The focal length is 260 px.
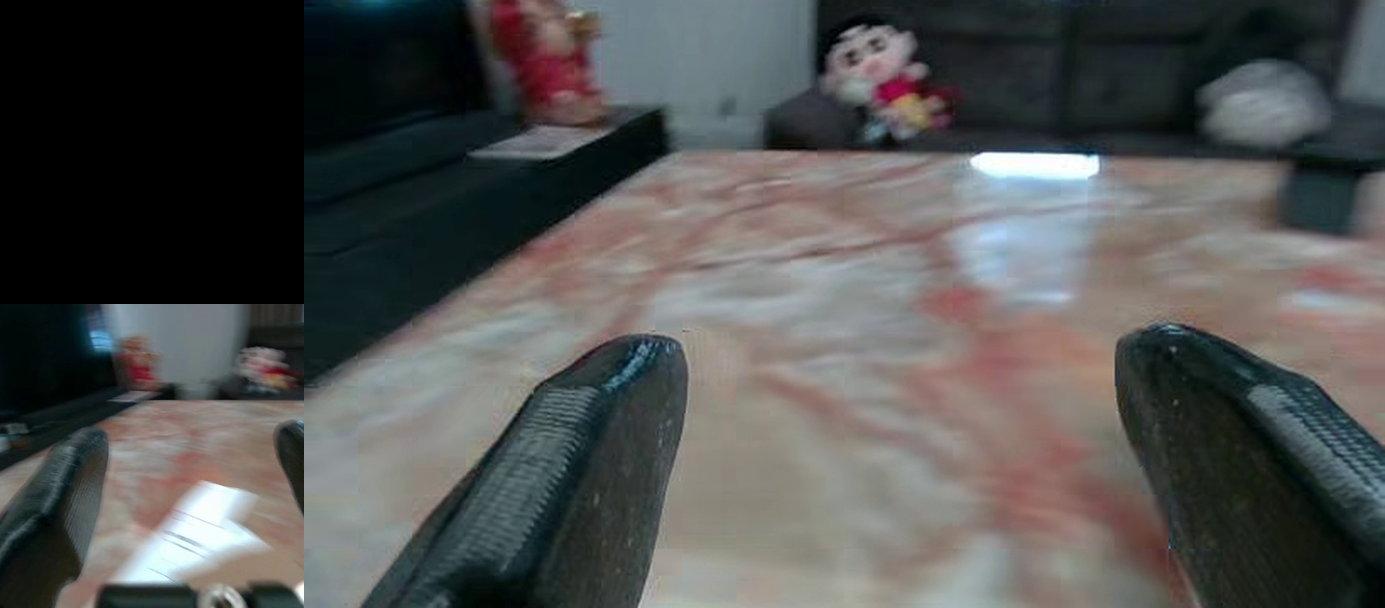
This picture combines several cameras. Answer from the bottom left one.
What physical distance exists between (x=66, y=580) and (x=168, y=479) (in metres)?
0.362

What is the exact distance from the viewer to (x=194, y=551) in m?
0.244

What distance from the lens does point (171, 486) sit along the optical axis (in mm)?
408

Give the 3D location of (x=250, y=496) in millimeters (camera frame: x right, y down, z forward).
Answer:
(136, 56, 351)

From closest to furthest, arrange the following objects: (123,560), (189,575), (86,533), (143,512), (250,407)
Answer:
1. (86,533)
2. (189,575)
3. (123,560)
4. (143,512)
5. (250,407)

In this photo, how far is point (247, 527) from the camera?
0.303 m

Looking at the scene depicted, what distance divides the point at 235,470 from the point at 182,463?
10.0 cm

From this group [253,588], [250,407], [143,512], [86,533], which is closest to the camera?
[253,588]

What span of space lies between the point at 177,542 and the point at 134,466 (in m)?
0.250

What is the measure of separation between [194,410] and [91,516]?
2.561ft

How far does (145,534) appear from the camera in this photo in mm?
319

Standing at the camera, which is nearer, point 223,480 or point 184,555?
point 184,555

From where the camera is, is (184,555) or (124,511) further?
(124,511)

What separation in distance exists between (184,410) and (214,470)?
0.444m

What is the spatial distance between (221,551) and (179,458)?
26.8 centimetres

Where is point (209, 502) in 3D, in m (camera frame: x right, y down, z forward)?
(0.068, 0.056, 0.305)

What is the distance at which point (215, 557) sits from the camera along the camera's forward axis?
23.3 cm

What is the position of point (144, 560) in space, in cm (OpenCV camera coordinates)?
(-0.7, 9.9, 24.4)

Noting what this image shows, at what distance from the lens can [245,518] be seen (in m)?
0.315

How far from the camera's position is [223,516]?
0.919 feet

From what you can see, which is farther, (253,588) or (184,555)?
(184,555)

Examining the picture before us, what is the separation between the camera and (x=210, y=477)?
41.5 cm

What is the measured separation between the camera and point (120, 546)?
1.011 feet
